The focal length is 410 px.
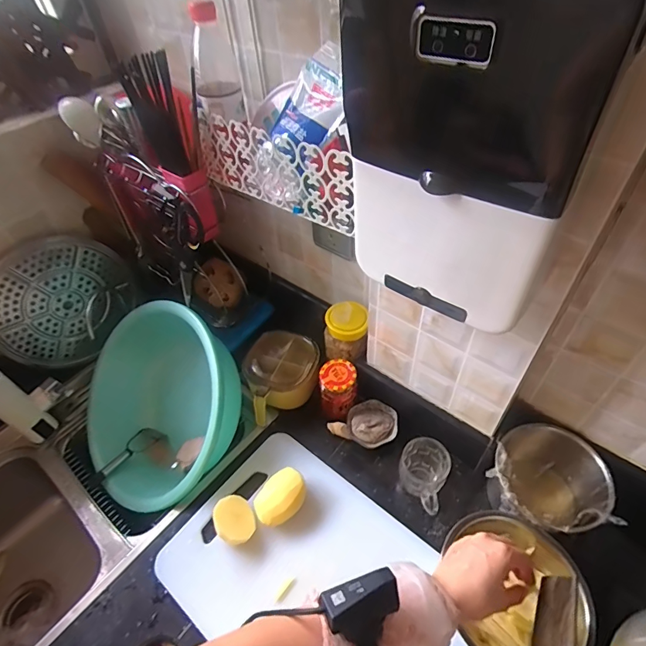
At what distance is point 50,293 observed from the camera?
0.789m

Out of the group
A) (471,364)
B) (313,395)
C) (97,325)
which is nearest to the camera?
(471,364)

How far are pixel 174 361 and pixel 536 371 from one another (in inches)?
26.67

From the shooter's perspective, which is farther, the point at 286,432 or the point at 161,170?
the point at 286,432

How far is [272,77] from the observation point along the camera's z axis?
0.581 meters

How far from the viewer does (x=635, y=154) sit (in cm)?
30.5

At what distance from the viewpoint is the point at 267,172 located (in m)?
0.562

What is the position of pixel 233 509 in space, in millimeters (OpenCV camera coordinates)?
(-139, 288, 631)

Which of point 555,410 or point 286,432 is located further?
point 286,432

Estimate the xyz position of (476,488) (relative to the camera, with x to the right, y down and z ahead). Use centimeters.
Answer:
(26.1, 28.1, 69.7)

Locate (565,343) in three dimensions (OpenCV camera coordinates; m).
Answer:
(0.334, 0.028, 0.562)

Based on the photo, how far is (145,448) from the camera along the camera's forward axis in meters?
0.863

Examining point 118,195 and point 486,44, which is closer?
point 486,44

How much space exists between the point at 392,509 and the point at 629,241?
0.516 m

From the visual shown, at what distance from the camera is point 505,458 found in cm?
61.2

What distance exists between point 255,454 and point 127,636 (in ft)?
1.009

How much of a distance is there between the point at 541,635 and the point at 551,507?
0.279 metres

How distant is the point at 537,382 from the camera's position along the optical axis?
632 millimetres

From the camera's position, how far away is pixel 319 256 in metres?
0.785

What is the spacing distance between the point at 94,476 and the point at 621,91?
0.923m

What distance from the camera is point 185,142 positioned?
1.963 feet

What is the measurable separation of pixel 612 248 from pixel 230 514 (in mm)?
619

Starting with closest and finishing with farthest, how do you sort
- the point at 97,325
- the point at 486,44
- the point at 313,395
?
the point at 486,44, the point at 313,395, the point at 97,325
